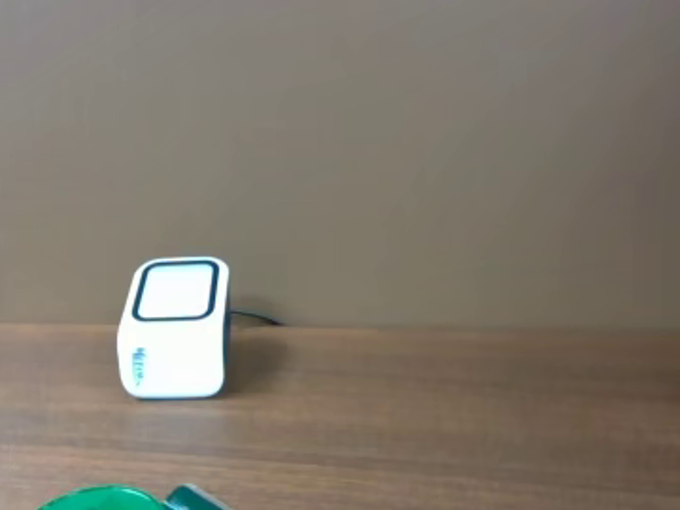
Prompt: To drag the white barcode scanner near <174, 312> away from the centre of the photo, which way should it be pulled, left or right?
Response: left

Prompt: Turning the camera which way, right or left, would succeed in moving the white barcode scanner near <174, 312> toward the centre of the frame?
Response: left

